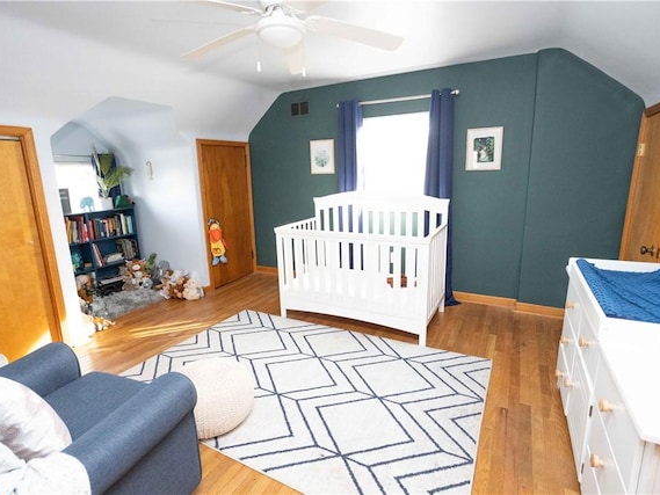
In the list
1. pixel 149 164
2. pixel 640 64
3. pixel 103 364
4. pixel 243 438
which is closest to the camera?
pixel 243 438

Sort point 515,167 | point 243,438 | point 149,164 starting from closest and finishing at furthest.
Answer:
point 243,438 < point 515,167 < point 149,164

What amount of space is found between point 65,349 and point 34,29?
75.1 inches

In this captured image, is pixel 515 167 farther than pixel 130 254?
No

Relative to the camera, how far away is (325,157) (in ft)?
13.5

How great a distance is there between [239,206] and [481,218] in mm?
2974

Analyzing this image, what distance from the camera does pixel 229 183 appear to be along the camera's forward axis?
4399 mm

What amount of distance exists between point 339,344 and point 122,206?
338cm

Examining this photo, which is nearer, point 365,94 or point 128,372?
point 128,372

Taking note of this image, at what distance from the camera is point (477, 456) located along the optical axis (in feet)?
5.66

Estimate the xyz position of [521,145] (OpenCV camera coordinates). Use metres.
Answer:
(1.76, -0.94, 3.17)

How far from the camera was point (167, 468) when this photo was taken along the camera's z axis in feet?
4.34

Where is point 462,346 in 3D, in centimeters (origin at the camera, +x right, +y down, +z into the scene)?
(106, 79, 277)

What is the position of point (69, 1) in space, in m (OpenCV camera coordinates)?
(-1.41, -1.33, 1.85)

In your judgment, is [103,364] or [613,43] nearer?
[613,43]

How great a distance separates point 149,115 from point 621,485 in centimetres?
435

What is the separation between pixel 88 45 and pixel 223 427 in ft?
8.58

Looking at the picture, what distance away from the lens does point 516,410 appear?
2026 mm

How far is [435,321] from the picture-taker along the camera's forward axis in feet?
10.5

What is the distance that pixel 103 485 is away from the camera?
1.02m

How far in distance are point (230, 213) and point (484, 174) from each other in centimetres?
302

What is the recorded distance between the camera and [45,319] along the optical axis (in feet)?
9.21

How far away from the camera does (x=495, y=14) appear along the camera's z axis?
226cm
